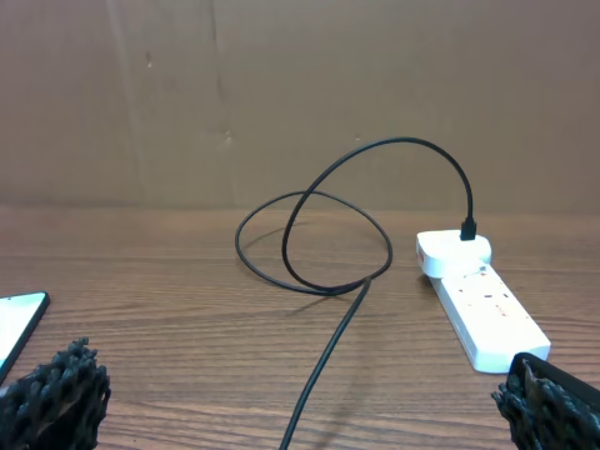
### Quick one: depth of the spot at pixel (319, 93)?
0.566 m

### does the spot at pixel (135, 226) sit further than 0.3 m away from the lens
Yes

### Say how far the spot at pixel (319, 93) is from the spot at pixel (49, 325).
0.426 m

### From where this photo was taken, how far away is the spot at pixel (223, 183)?
0.643 m

### Answer this for the image: the spot at pixel (49, 325) closer to the camera than the spot at pixel (243, 420)?
No

